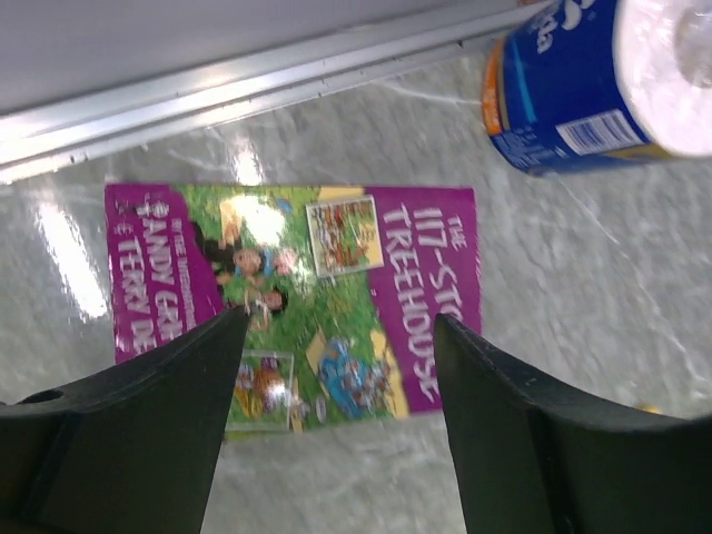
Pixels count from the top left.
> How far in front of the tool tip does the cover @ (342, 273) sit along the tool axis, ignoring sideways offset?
The axial distance from the jaws to the cover @ (342, 273) is 6.7 centimetres.
